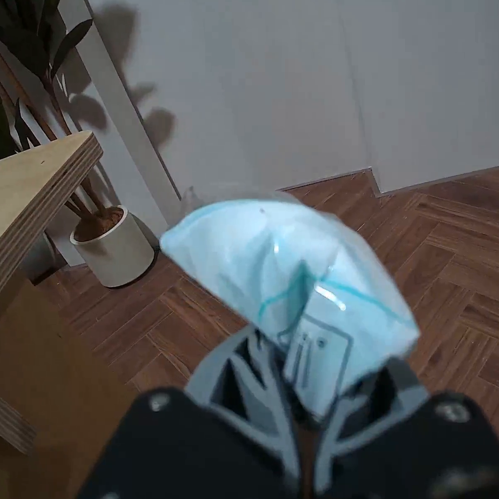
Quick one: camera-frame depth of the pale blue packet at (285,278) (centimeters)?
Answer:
9.9 centimeters.
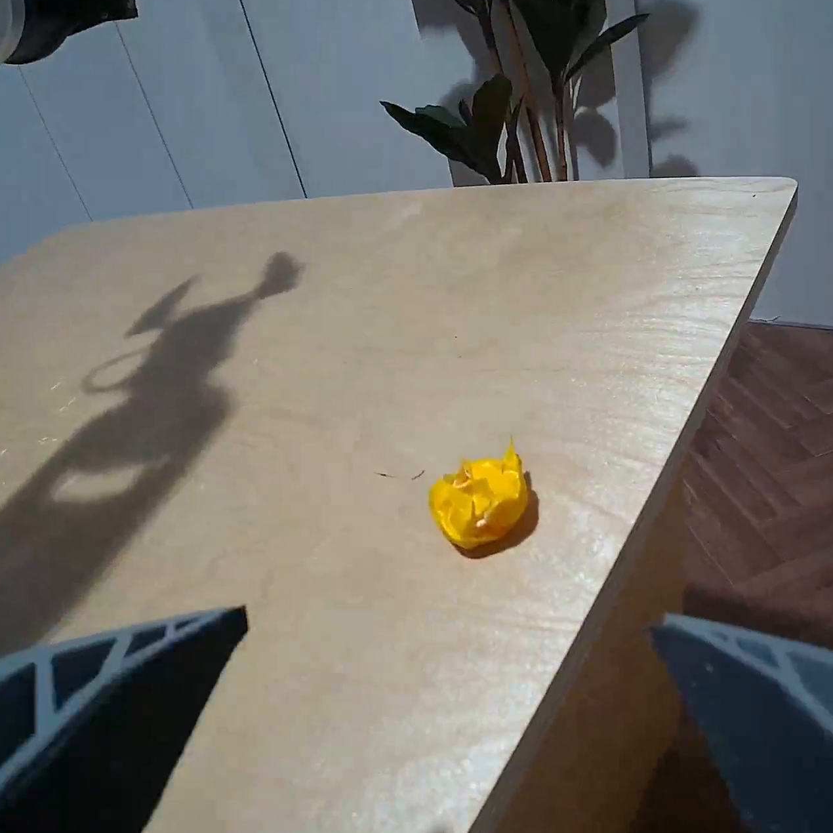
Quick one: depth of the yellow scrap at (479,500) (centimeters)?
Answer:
23.5 centimeters.
